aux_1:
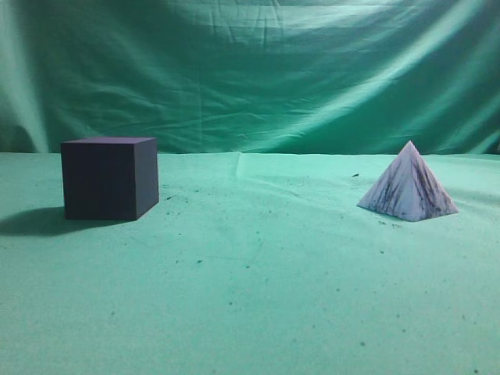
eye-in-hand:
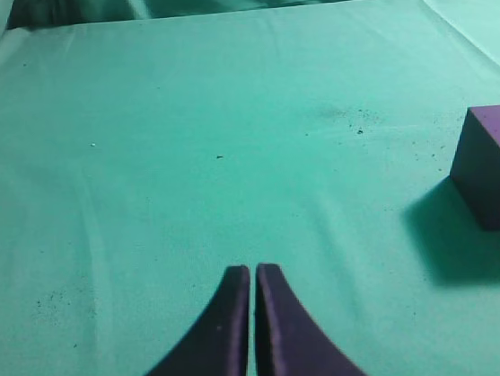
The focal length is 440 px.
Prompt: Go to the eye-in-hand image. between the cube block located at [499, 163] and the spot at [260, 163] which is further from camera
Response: The spot at [260, 163], it's more distant.

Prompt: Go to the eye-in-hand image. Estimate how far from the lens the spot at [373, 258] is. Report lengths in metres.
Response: Maybe 0.292m.

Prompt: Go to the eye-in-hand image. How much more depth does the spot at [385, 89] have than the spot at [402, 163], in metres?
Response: I'd say 0.091m.

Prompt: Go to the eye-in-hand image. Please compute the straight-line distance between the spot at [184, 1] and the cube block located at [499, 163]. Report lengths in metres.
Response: Just about 0.535m.

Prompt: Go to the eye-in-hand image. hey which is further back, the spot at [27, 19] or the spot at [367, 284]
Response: The spot at [27, 19], it's more distant.

